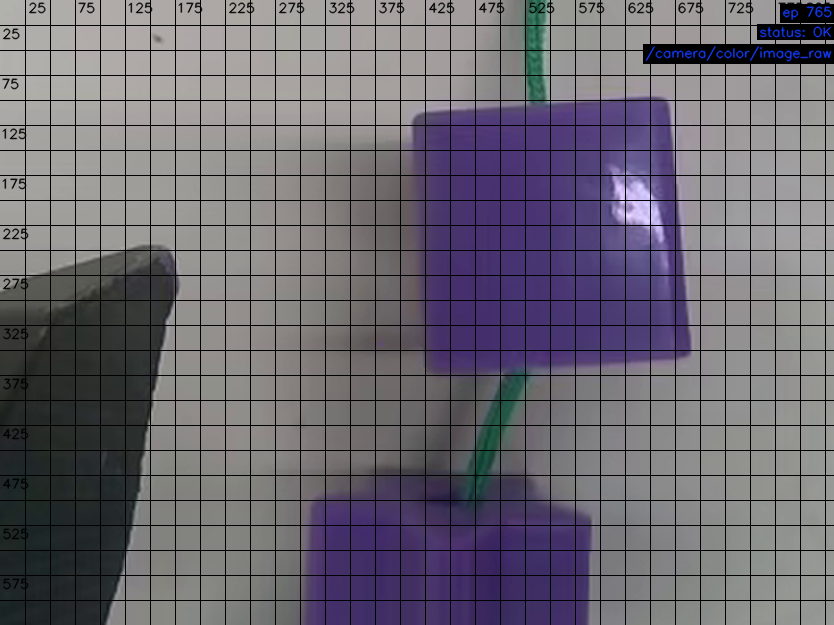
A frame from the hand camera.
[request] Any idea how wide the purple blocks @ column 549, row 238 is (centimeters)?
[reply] Just about 2.6 cm.
